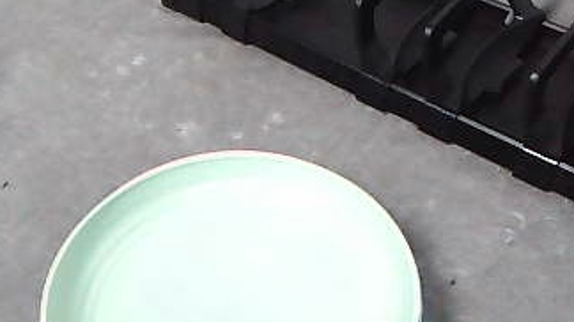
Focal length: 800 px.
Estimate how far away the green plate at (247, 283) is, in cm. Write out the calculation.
True size ≈ 20.2 cm
Edges: (41, 304), (418, 320)
Size in pixels = sqrt((418 - 41)^2 + (320 - 304)^2) = 377 px
Depth = focal length * true size / size in pixels = 800 * 20.2 / 377 = 42.9 cm
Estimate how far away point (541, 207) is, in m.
0.477
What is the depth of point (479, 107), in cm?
50.5
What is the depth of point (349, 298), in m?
0.446
